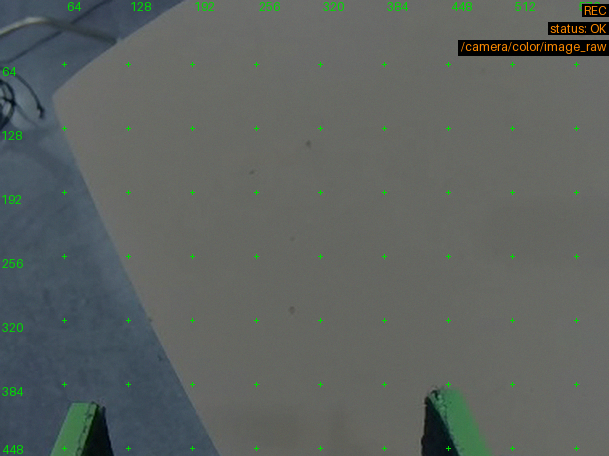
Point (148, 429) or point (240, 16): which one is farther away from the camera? Point (148, 429).
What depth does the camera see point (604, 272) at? Roughly 29.8 centimetres.
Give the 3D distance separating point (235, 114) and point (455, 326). Roughly 18.6 centimetres.
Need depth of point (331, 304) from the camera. Roughly 32.4 centimetres.
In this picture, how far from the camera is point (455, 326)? Roughly 30.8 centimetres.
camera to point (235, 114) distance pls Roughly 36.2 centimetres.
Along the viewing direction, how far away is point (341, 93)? Roughly 35.2 centimetres.
